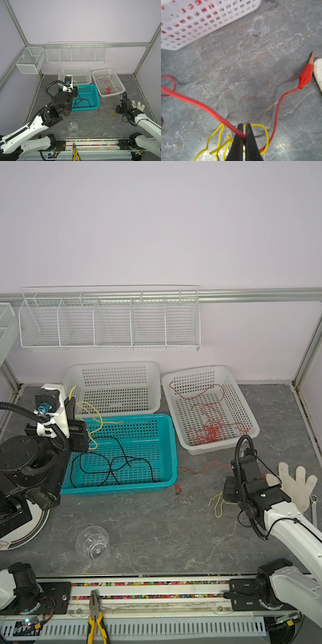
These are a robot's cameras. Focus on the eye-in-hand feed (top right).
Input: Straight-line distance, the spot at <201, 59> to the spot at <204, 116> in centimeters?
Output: Estimated: 10.1 centimeters.
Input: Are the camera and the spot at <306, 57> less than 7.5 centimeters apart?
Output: No
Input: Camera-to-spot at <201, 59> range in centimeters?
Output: Roughly 17.7 centimeters.
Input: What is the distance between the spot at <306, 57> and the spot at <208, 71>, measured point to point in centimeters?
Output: About 17.3 centimeters.
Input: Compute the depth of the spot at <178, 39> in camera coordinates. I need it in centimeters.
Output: It's roughly 14.7 centimeters from the lens.
